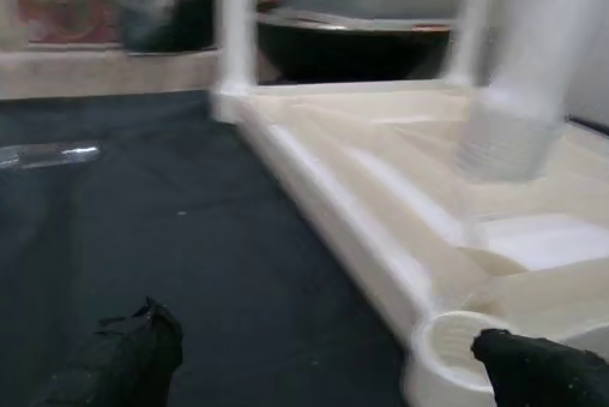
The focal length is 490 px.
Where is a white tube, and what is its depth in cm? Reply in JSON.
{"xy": [237, 36], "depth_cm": 57.8}
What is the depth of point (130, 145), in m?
0.54
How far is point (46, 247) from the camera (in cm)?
36.9
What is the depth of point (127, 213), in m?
0.42
